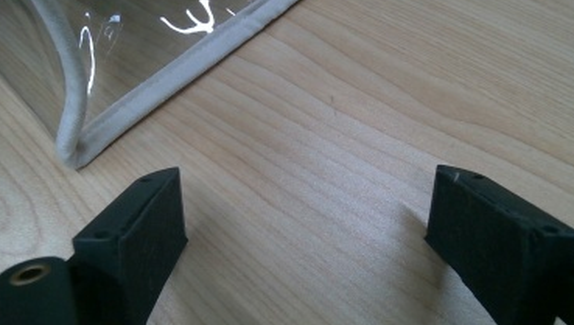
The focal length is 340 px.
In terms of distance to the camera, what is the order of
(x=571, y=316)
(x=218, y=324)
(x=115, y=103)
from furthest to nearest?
(x=115, y=103)
(x=218, y=324)
(x=571, y=316)

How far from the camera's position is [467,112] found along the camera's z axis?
0.138 m

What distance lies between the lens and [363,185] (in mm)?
124

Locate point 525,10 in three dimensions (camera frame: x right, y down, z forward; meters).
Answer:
(0.115, -0.074, 0.165)

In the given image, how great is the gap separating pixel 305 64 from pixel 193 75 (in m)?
0.049

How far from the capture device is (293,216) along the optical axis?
118 millimetres

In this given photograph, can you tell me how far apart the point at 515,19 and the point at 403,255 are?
130mm

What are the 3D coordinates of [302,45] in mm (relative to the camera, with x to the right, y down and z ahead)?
(7, -53, 155)

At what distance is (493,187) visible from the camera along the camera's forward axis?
8.1 cm

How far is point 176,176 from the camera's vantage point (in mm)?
88

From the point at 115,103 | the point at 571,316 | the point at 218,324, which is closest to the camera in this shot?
the point at 571,316

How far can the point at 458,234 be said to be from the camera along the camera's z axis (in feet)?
0.274

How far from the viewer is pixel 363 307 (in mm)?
105

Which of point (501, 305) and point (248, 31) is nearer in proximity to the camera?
point (501, 305)

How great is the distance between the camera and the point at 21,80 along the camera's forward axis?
0.146 m

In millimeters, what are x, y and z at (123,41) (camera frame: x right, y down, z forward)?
(-77, -57, 156)

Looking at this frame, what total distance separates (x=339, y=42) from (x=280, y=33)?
0.028 metres

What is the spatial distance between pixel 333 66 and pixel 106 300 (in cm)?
12.3

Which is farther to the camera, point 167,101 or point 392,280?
point 167,101

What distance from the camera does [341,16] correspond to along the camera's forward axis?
16.3 cm

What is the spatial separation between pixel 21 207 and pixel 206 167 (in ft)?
0.219

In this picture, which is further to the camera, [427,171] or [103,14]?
[103,14]

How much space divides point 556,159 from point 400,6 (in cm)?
9.5
